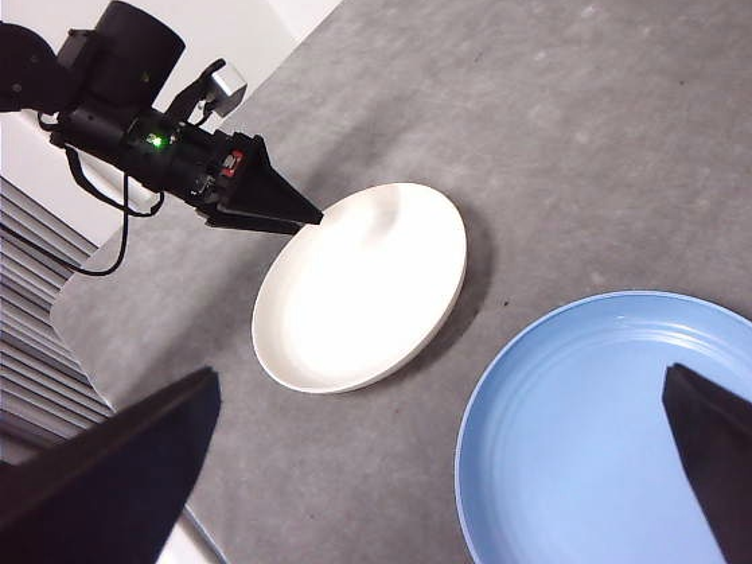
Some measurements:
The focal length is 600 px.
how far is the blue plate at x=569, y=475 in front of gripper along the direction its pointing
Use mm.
170mm
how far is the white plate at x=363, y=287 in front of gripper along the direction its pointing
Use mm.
354mm
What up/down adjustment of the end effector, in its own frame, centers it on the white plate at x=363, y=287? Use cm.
Down: 14.9cm
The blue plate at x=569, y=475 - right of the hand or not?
Yes
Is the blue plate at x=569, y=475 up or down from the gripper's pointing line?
Down
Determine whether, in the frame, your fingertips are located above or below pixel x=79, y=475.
Above
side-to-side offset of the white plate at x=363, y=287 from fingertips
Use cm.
Left: 6.5cm
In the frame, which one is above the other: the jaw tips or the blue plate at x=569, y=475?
The jaw tips
